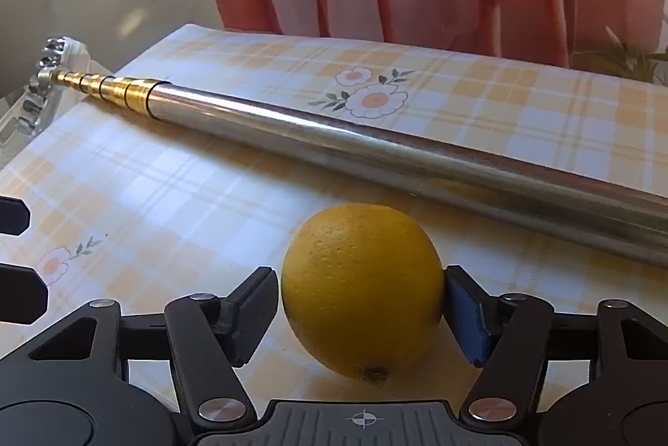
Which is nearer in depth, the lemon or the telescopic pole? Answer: the lemon
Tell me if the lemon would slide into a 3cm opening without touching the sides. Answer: no
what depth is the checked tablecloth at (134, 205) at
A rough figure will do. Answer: 26cm
